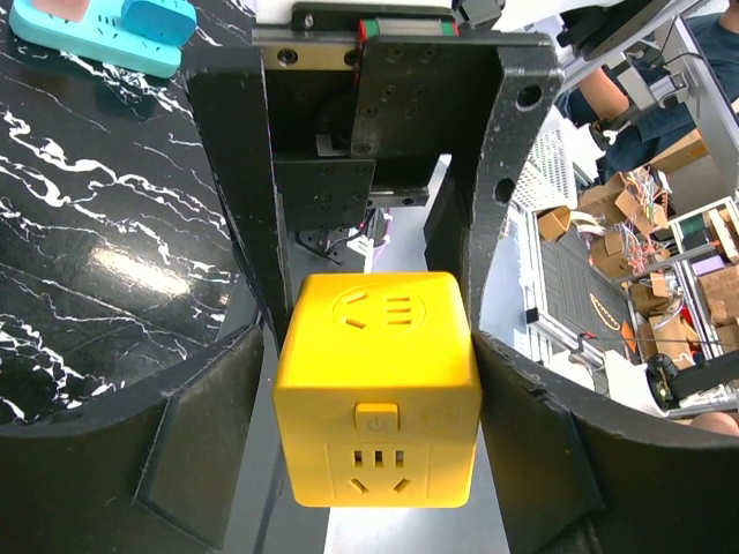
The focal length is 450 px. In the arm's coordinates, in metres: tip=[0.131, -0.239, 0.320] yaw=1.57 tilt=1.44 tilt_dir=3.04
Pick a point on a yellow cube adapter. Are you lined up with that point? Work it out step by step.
Yellow cube adapter: at (378, 395)
Going straight down, the gripper lands at: (365, 339)
Offset right in the picture ≈ -0.008 m (measured in the arm's xy plane; from this camera angle, the point appears right of the landing spot)
Offset up in the picture ≈ -0.024 m
Picture right, in the arm's axes = (cos(yaw), sin(yaw)) = (cos(1.57), sin(1.57)) = (0.001, 1.000)
Picture up, in the arm's axes = (-sin(yaw), cos(yaw)) = (-1.000, 0.001)
Move = offset right * picture right + offset up * picture up = -0.008 * (0.001, 1.000) + (-0.024) * (-1.000, 0.001) = (0.024, -0.008) m
Target = tip + move = (0.131, -0.239) + (0.024, -0.008) = (0.155, -0.247) m
Length of the move = sqrt(0.024^2 + (-0.008)^2) = 0.025 m
Lined up (within 0.02 m)? 0.025 >= 0.02, so no
